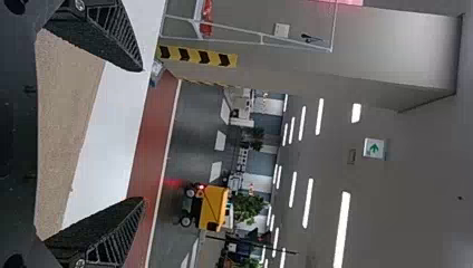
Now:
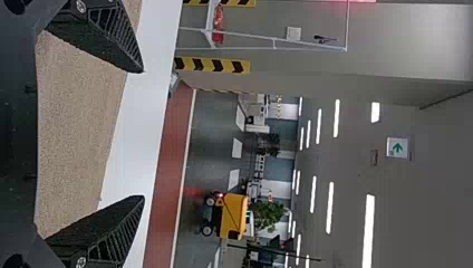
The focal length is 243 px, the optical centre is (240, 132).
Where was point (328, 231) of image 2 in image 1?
[305, 226]
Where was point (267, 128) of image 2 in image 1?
[251, 123]
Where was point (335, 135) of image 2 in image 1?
[317, 133]
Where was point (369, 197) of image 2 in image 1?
[345, 194]
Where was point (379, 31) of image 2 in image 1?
[364, 35]
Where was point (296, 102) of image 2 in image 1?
[281, 97]
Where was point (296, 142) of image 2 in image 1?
[279, 137]
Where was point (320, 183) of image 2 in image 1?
[300, 179]
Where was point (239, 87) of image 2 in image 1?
[225, 81]
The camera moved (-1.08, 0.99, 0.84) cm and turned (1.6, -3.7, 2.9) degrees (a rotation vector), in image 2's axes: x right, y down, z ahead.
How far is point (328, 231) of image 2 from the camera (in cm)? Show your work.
In image 1: (305, 226)
Lens distortion: small
With the camera's turn undone = (305, 226) rotated by (-1.6, 3.7, -2.9) degrees = (328, 232)
Parallax in y = 232 - 231 = 1 px, too small to triangulate
Estimated depth ≈ 601.9 cm
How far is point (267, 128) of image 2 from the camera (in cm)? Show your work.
In image 1: (251, 123)
Lens distortion: small
With the camera's turn undone = (251, 123) rotated by (-1.6, 3.7, -2.9) degrees = (266, 129)
Parallax in x = 266 - 267 = -1 px, too small to triangulate
Estimated depth ≈ 942.0 cm
